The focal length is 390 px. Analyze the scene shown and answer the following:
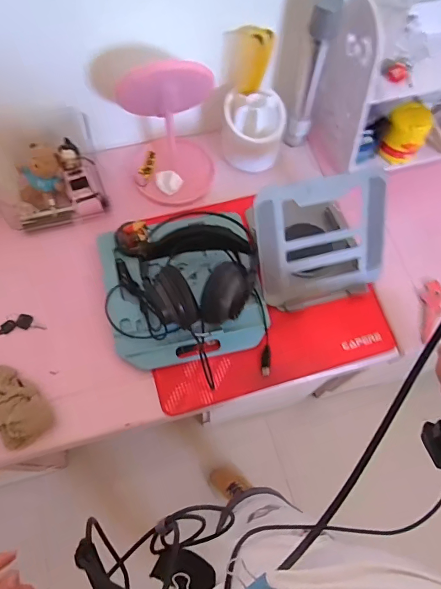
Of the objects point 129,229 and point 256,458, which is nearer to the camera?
point 129,229

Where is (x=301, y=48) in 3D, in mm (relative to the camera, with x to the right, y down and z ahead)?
(146, -435, 742)

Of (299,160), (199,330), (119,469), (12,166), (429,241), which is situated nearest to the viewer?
(199,330)

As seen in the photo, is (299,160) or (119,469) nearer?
(299,160)

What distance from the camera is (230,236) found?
0.708m

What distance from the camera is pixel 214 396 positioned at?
666 millimetres

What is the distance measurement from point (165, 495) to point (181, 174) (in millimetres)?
1080

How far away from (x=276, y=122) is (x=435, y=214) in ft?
1.645

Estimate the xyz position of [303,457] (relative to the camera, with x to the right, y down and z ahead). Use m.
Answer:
(0.281, 0.548, 1.271)

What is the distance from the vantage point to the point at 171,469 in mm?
1337

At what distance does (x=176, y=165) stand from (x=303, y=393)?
90.1 cm

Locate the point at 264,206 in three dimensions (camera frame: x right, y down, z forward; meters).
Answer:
(0.072, -0.140, 0.657)

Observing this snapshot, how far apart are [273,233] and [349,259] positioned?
179mm

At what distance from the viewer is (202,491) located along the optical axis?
131.3cm

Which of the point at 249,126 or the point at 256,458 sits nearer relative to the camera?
the point at 249,126

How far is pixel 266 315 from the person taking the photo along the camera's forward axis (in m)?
0.708

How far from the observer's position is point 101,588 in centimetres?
28.0

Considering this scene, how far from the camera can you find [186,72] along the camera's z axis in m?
0.674

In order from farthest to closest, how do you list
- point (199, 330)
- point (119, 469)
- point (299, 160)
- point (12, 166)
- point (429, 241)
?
1. point (119, 469)
2. point (429, 241)
3. point (299, 160)
4. point (12, 166)
5. point (199, 330)

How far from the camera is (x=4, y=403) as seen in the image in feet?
1.944

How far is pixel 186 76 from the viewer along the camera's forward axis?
2.224ft

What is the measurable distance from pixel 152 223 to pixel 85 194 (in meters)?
0.160

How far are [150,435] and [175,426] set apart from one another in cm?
9.5
